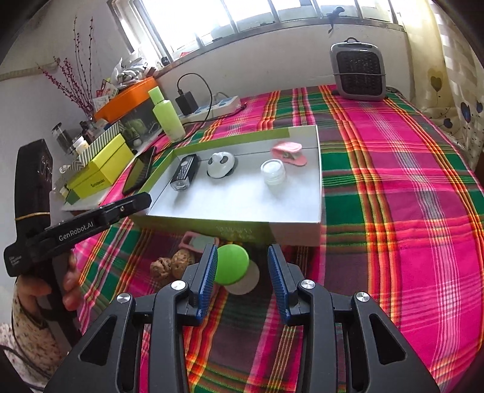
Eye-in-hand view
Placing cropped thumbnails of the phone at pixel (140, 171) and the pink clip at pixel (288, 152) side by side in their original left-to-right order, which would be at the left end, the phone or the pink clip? the phone
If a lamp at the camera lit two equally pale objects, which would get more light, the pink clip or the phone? the pink clip
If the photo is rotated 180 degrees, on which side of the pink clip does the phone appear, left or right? right
